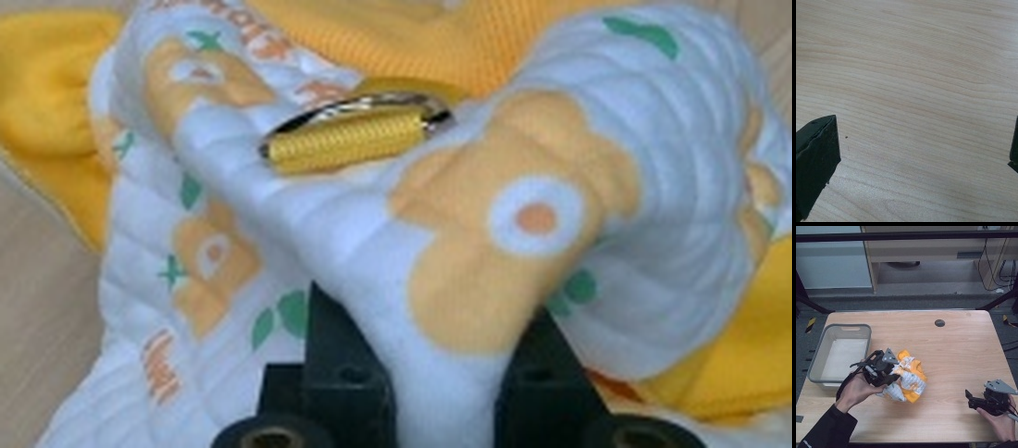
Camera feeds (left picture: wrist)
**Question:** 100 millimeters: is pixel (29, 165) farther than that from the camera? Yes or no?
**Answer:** Yes.

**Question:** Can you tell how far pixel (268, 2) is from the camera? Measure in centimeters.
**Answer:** Roughly 16.3 centimeters.

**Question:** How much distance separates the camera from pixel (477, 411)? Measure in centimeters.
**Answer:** Roughly 8.0 centimeters.

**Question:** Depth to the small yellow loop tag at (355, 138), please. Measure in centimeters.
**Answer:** Roughly 9.3 centimeters.

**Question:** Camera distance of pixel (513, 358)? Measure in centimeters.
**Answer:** Roughly 8.3 centimeters.

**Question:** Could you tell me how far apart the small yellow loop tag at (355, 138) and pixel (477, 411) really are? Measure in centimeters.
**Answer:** Roughly 3.5 centimeters.

